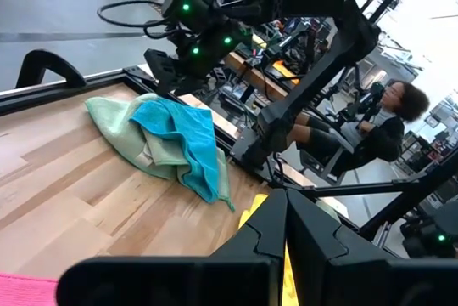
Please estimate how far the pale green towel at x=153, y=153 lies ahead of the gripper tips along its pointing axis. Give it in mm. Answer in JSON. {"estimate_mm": 335}
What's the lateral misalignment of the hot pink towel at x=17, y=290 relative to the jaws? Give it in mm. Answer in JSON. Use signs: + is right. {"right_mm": -243}
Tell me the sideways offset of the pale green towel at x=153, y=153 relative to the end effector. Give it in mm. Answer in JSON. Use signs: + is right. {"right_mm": -199}
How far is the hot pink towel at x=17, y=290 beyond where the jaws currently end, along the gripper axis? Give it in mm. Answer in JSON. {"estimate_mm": 100}
